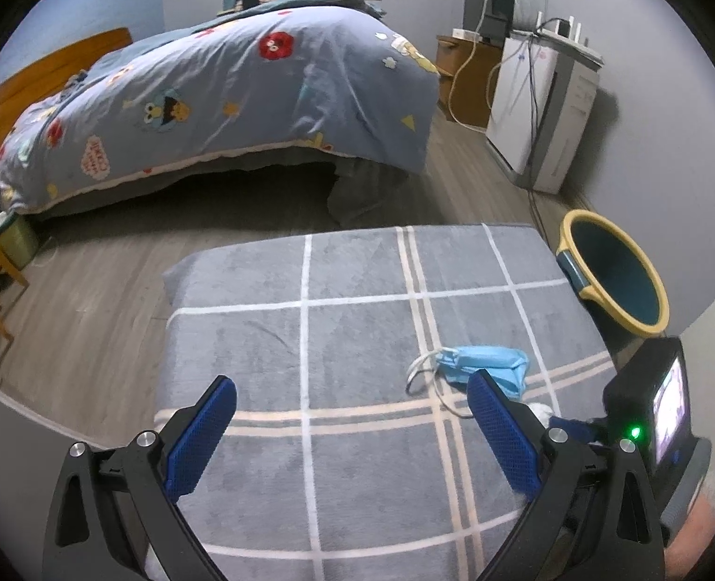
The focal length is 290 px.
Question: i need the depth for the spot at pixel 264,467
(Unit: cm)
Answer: 19.8cm.

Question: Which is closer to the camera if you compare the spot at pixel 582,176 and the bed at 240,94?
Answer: The bed at 240,94.

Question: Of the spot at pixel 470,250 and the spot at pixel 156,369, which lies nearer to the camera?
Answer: The spot at pixel 470,250.

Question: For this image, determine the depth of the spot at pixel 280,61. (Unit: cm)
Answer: 44.8cm.

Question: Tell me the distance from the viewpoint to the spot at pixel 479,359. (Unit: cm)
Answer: 23.6cm.

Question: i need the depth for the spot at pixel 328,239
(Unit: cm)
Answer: 35.6cm.

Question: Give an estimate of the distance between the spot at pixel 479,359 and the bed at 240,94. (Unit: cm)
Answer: 66.7cm.

